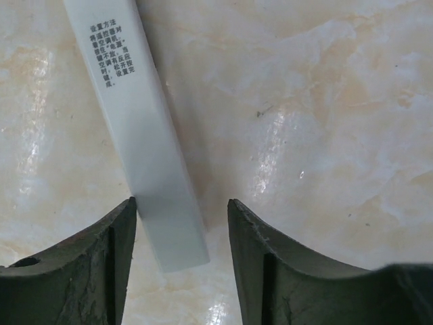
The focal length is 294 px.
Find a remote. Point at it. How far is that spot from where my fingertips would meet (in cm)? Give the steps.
Where the fingertips would meet: at (181, 205), depth ≈ 14.9 cm
Remote: at (136, 115), depth ≈ 13.7 cm
Ahead = object depth - fingertip depth = 13.7 - 14.9 = -1.2 cm
Right of the fingertips ≈ -2.1 cm
Down from the fingertips ≈ -4.3 cm
Distance = √(ahead² + right² + down²) = √((-1.2)² + (-2.1)² + (-4.3)²) = 4.9 cm
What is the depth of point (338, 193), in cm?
16.8
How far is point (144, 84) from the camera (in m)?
0.13
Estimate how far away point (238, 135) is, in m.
0.16
